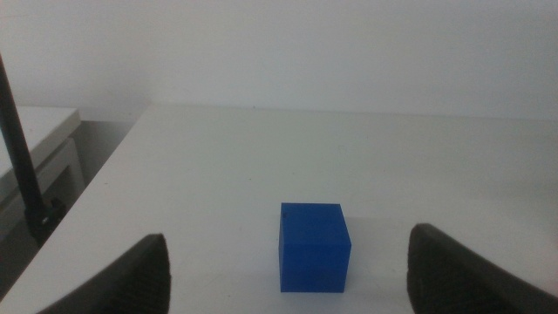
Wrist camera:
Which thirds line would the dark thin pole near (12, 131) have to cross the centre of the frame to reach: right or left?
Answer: Right
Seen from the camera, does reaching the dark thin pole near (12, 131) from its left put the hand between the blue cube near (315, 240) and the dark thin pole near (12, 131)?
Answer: No
